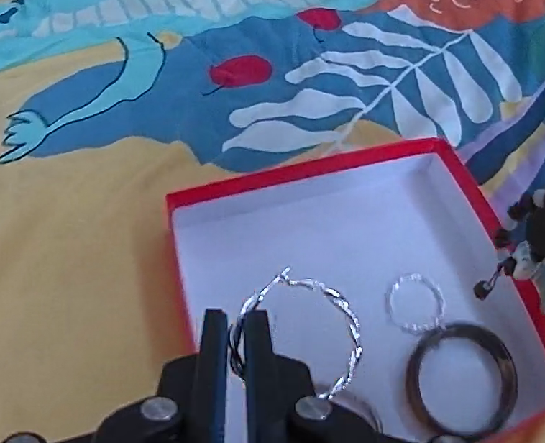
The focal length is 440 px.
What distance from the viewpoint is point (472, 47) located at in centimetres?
43.8

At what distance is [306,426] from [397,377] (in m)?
0.19

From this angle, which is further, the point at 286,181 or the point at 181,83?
the point at 181,83

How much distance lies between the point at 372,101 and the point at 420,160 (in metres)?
0.10

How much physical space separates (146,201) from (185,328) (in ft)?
0.34

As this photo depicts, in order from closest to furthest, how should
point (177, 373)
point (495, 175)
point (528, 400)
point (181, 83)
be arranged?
1. point (177, 373)
2. point (528, 400)
3. point (495, 175)
4. point (181, 83)

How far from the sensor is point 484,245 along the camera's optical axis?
278 millimetres

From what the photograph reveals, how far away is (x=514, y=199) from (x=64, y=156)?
370 millimetres

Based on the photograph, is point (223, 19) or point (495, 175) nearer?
point (495, 175)

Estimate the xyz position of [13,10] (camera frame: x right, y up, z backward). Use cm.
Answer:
(-39.2, 32.3, -53.4)

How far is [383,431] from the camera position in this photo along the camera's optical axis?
22.5cm

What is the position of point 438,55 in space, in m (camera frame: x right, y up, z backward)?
(0.185, 0.180, -0.437)

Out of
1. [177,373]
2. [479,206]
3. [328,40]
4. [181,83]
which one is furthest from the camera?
[328,40]

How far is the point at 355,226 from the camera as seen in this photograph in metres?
0.31

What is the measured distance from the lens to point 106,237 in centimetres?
29.2

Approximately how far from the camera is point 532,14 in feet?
1.36

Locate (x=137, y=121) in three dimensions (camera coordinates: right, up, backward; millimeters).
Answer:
(-116, 86, -364)

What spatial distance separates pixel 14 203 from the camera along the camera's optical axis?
12.16 inches

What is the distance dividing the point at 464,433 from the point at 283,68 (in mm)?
354

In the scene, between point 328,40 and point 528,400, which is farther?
point 328,40

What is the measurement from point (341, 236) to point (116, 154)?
0.19 meters

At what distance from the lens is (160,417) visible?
7.2 cm

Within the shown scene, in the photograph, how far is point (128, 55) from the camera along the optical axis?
0.43 metres
